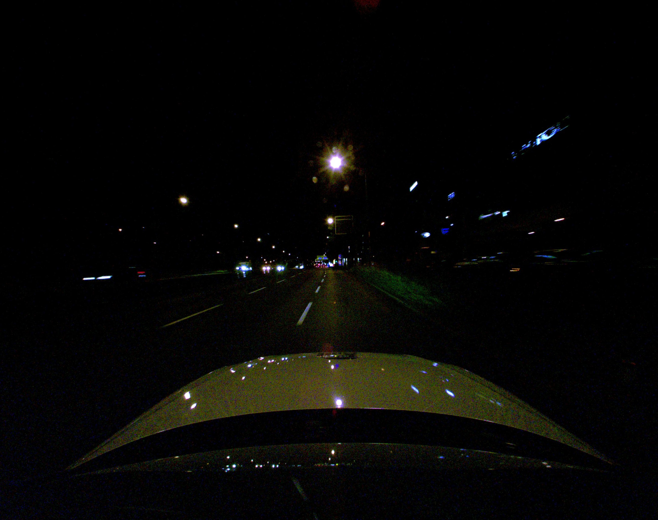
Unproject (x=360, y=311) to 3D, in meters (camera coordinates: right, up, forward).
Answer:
(0.82, -1.56, 7.42)

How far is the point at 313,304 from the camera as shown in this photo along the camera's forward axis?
28.3 feet

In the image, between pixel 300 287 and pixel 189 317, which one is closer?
pixel 189 317

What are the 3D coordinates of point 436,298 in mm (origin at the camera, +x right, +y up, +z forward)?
(2720, -1041, 6533)

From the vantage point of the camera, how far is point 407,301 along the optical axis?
821 cm

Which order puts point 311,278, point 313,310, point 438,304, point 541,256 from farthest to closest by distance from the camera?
point 311,278 → point 541,256 → point 313,310 → point 438,304

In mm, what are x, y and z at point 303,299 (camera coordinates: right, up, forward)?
(-1183, -1605, 9683)

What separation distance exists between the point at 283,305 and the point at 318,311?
1580mm

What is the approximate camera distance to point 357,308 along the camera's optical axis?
25.8 ft

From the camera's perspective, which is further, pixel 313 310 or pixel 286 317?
pixel 313 310

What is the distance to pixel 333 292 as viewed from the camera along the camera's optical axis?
38.9ft

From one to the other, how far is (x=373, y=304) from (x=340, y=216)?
25.3 meters

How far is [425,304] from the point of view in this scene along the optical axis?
7297 millimetres

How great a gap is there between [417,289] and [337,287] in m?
6.39

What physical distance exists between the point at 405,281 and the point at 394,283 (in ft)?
2.76

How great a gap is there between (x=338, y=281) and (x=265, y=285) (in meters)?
5.46

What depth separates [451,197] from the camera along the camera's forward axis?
6.60 meters

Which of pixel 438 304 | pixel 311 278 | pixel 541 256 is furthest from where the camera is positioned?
pixel 311 278

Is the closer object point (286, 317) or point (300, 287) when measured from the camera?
point (286, 317)

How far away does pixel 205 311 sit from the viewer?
7519mm

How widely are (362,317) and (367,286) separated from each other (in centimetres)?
808

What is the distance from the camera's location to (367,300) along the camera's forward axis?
924 centimetres

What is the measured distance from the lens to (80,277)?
31.3 m
